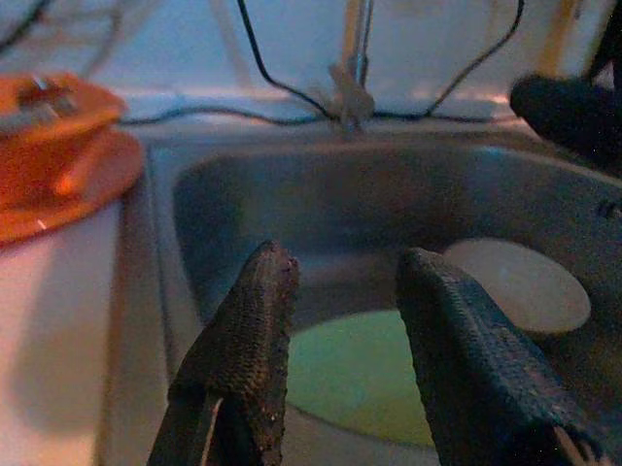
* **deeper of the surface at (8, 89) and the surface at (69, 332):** the surface at (8, 89)
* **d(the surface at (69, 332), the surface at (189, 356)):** 5 inches
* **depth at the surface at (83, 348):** 6 inches
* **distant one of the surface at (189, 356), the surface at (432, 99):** the surface at (432, 99)
